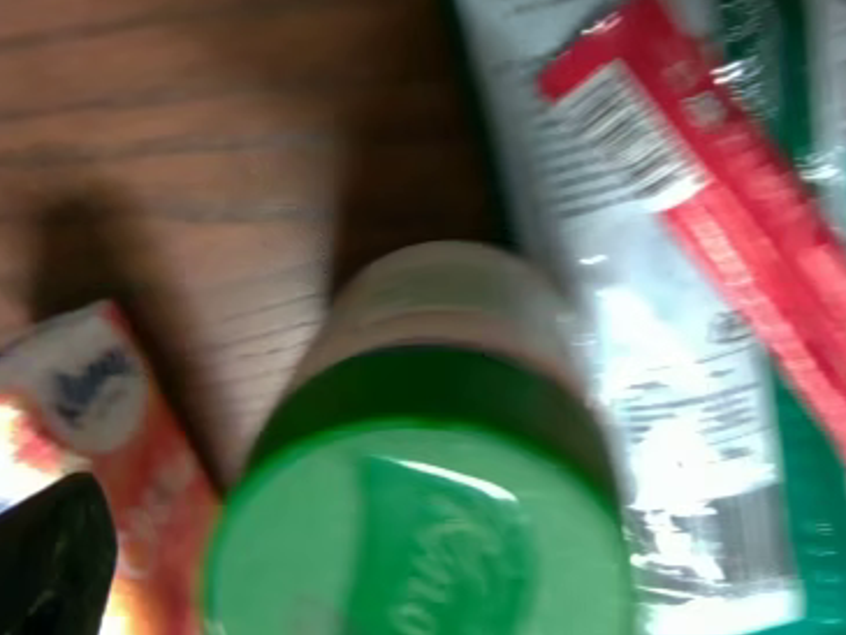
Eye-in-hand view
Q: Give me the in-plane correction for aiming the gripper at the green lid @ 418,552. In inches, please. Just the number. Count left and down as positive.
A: 0.3, 0.2
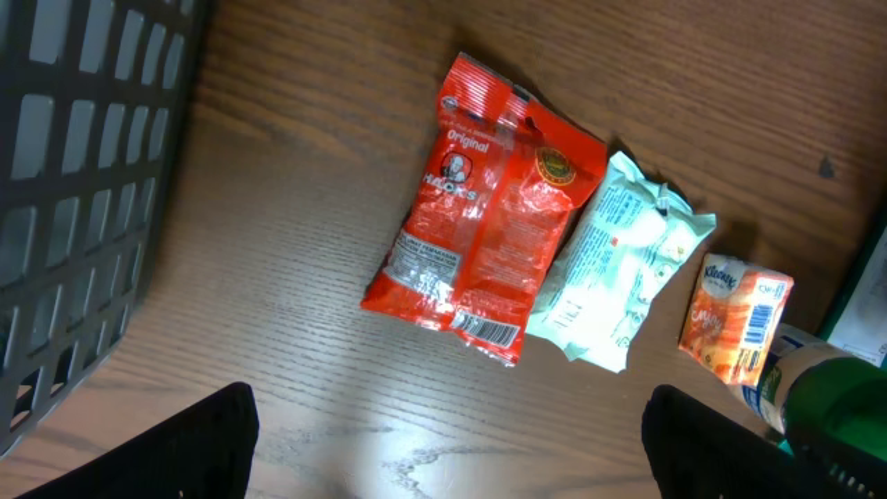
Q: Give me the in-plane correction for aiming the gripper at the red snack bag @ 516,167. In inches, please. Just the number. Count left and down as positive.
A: -1.6, 0.0
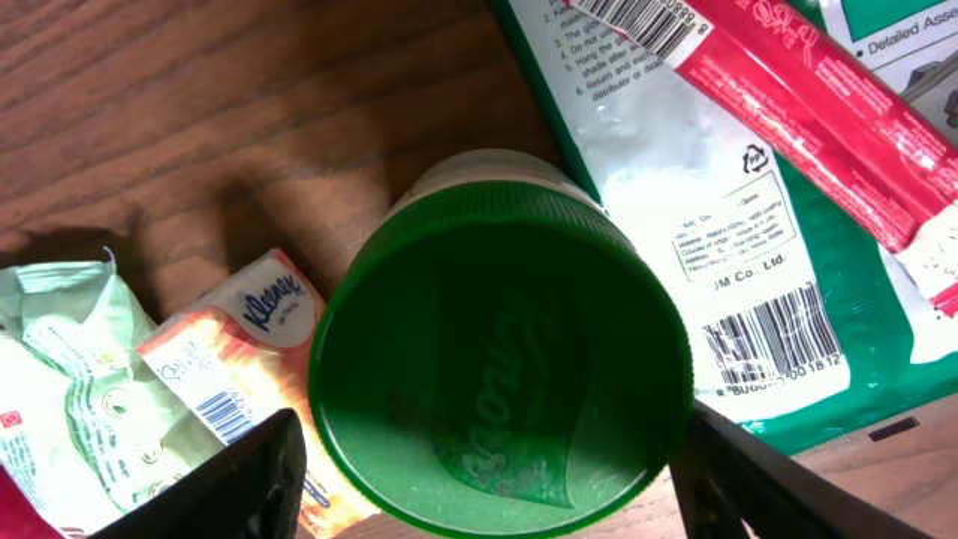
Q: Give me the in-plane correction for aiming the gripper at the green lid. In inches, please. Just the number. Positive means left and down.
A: -0.2, -0.8
